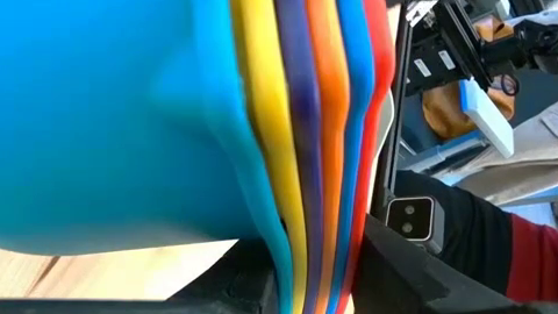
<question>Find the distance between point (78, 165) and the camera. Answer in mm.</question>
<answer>74</answer>
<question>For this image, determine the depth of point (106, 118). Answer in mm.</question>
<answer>69</answer>
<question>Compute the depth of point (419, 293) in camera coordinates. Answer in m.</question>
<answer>0.061</answer>
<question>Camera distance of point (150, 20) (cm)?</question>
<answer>6.1</answer>
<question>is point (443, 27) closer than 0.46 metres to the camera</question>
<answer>No.</answer>
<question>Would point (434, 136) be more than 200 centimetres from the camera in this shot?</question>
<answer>No.</answer>
